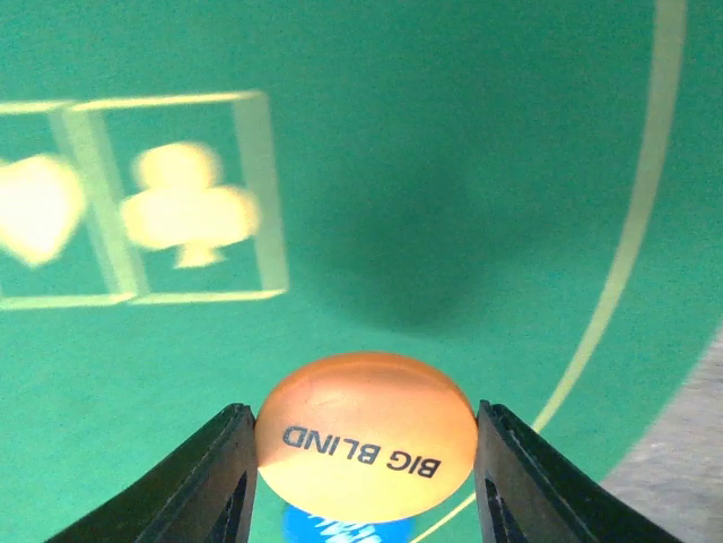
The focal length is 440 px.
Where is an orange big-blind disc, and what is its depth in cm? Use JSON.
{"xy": [367, 434], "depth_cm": 8.8}
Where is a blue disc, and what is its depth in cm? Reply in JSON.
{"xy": [302, 526], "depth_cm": 16.7}
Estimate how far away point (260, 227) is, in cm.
12.1
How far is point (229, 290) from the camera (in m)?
0.13
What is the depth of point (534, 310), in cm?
13.1
